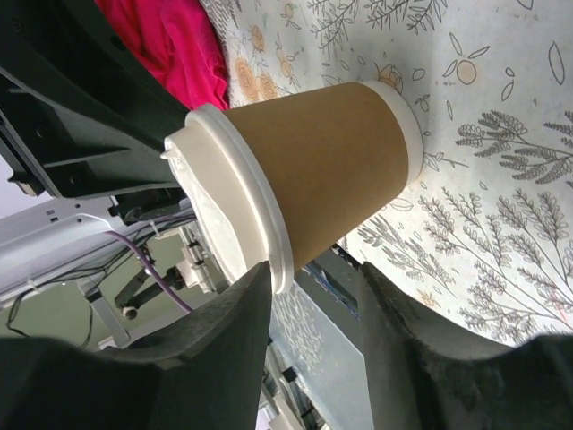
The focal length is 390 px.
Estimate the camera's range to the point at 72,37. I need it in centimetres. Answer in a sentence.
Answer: I'd say 21.6 cm.
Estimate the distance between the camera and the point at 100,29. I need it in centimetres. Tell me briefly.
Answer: Somewhere near 21.8 cm.
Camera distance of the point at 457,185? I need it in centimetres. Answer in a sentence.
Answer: The camera is 17.6 cm from the point at 457,185.
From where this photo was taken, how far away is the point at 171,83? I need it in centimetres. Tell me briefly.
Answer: About 47.5 cm.
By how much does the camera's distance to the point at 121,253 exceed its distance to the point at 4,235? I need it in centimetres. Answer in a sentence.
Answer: That's about 43.5 cm.
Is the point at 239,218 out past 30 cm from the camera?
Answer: No.
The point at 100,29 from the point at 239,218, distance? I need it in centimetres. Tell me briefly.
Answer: Somewhere around 15.1 cm.
